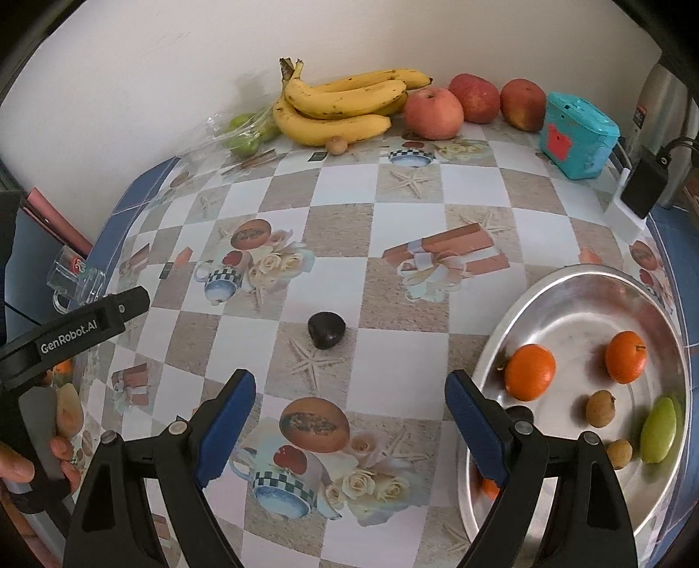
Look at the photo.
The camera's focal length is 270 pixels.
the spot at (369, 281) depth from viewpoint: 211 mm.
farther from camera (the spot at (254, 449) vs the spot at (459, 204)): The spot at (459, 204).
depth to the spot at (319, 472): 158 mm.
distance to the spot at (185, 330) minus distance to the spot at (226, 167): -116 mm.
